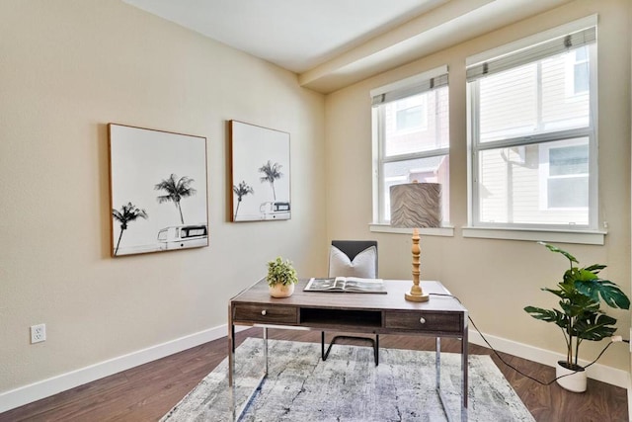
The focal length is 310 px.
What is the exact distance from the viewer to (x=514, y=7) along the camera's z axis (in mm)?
2316

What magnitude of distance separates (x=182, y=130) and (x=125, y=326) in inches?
65.1

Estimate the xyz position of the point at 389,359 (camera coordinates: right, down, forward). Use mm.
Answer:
(588, 1185, 2502)

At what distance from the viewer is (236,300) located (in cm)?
179

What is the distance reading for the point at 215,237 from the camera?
2986 mm

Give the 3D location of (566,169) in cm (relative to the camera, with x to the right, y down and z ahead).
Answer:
(190, -31, 237)

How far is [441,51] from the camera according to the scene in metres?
2.98

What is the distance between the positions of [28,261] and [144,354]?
1.07 m

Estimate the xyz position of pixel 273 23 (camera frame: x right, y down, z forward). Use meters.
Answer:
(-0.37, -1.62, 2.70)

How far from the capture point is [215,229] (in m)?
2.98

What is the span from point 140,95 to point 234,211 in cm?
125

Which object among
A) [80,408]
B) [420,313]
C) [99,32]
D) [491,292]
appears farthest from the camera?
[491,292]

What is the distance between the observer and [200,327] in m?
2.89

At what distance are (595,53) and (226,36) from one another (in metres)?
2.93

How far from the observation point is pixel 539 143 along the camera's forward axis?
250cm

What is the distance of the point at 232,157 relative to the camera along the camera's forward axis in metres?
3.07

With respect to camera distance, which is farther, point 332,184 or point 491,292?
point 332,184

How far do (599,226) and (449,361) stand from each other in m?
1.45

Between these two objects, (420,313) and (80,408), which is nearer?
(420,313)

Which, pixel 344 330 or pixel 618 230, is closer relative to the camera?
pixel 344 330

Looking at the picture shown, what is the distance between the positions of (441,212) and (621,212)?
1.42m

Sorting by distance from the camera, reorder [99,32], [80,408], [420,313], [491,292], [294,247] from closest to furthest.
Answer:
1. [420,313]
2. [80,408]
3. [99,32]
4. [491,292]
5. [294,247]

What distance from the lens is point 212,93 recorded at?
296 cm
